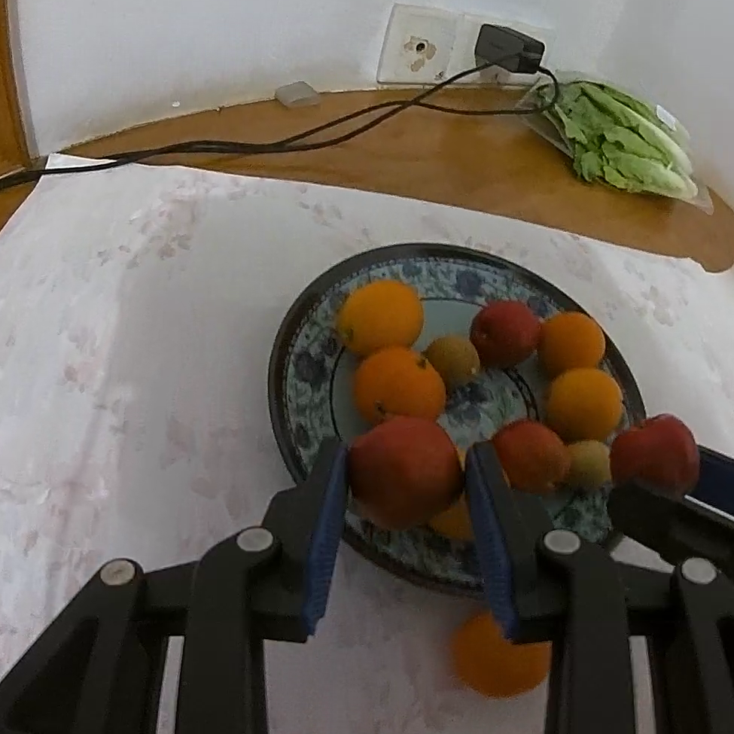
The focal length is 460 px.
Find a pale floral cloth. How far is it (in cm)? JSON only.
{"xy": [84, 409], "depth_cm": 15.6}
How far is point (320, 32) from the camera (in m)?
0.345
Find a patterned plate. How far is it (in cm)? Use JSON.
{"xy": [310, 376], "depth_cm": 18.5}
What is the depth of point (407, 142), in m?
0.363
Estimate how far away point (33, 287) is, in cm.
18.3
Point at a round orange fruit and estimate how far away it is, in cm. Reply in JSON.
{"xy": [382, 314], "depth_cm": 18.4}
